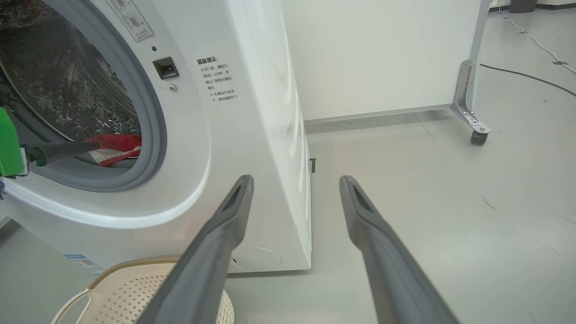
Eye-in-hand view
(1) Find the caster. Give the pixel, then the depth in mm. Write NOT_FOUND for anything that's not in the picture.
Solution: [478, 134], 656 millimetres
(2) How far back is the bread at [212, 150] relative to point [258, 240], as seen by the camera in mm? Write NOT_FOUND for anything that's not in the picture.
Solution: NOT_FOUND
(3) Give the pixel coordinates of the basket. Write NOT_FOUND for anything that's not in the picture.
Solution: [134, 288]
(4) how far away is the washing machine at [252, 113] from the camera in this shot
(in mm)
Write NOT_FOUND for anything that's not in the picture.
Solution: about 246 millimetres
(5) Along the viewing direction, how far away is the red clothes in mm? Write NOT_FOUND for anything that's not in the picture.
Solution: about 431 millimetres
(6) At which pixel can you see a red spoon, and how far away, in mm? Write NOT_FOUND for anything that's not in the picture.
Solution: NOT_FOUND
(7) From the camera, how far is point [376, 163] in mm?
Solution: about 718 millimetres
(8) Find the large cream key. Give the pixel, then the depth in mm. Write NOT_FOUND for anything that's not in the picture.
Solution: NOT_FOUND
